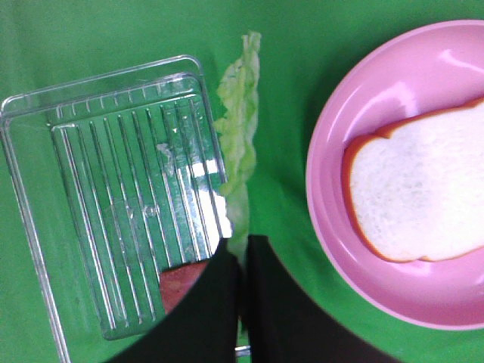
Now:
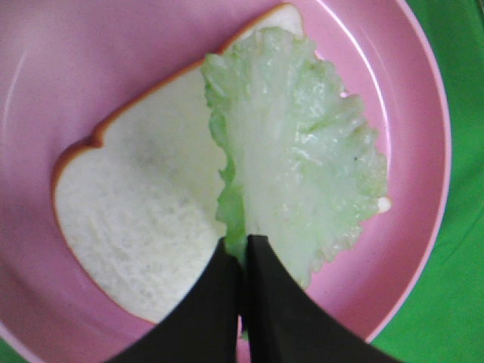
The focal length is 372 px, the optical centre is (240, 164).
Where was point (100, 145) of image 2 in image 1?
[388, 137]
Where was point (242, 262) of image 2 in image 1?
on the gripper
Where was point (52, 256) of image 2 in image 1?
[333, 189]
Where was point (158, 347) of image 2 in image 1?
on the gripper
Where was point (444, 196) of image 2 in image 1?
out of view
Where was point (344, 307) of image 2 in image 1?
out of view
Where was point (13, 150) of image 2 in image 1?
[338, 128]
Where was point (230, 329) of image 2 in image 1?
on the gripper
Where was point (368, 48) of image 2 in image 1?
out of view
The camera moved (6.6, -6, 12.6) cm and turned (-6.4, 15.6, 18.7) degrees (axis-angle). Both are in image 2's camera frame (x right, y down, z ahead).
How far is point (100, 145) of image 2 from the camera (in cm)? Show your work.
Same point in image 1: (388, 137)
Lens distortion: small
Corrected for the turn = (388, 137) rotated by (6.4, -15.6, -18.7) degrees = (261, 70)
Shift in x = 261 − 100 = 161 px
Pixels from centre = 261 − 240 = 21 px
Depth = (focal length × move right − pixels from centre × move ahead) ÷ shift = (372 × 6.6 − 21 × 12.6) ÷ 161 = (2455.2 − 264.6) ÷ 161 = 2190.6 ÷ 161 = 13.6 cm
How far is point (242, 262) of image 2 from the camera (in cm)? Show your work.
Same point in image 1: it moves with the camera, so can't triangulate
Estimated depth ≈ 10.3 cm
